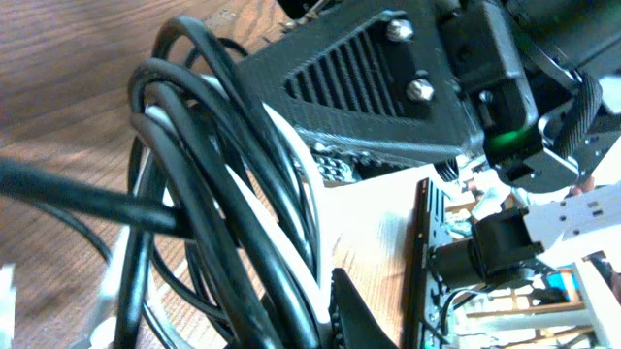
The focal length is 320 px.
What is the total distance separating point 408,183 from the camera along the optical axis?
593 mm

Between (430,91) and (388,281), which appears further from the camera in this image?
(388,281)

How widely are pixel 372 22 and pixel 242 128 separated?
57mm

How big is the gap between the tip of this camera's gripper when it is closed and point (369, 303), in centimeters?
31.4

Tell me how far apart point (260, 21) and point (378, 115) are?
446mm

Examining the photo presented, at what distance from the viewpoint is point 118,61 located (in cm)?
28.1

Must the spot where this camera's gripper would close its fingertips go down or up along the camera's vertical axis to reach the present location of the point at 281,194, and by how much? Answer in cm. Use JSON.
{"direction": "up", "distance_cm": 2.9}

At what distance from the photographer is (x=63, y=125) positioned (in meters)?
0.228

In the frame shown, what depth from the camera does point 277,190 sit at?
7.5 cm

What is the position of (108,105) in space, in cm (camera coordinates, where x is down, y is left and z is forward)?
(-5.8, 16.8, 25.7)

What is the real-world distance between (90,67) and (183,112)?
9.98 inches

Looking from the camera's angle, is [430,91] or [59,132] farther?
[59,132]

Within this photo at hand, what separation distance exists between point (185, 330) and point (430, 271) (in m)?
0.343

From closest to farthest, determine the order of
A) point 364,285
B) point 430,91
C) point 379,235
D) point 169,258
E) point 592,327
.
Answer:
1. point 430,91
2. point 169,258
3. point 364,285
4. point 379,235
5. point 592,327

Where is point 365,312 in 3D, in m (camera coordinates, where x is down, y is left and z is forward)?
(0.030, -0.011, 0.067)

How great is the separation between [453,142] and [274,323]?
0.252 feet

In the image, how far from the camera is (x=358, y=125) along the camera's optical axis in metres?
0.091

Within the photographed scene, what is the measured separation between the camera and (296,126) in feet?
0.274

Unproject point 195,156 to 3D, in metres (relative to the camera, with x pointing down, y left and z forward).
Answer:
(-0.004, 0.026, 0.070)

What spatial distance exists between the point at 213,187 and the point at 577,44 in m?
0.168

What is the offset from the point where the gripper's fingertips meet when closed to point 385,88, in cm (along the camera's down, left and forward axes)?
(-6.2, -2.5, 0.6)

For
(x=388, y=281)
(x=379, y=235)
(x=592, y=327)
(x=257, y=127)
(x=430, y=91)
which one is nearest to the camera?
(x=257, y=127)

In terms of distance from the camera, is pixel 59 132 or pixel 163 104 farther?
pixel 59 132

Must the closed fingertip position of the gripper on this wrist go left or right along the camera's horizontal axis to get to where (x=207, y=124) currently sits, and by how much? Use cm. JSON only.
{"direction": "left", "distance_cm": 2.5}

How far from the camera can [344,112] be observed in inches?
3.57

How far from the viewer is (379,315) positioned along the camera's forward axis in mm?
382

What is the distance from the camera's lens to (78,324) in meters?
0.188
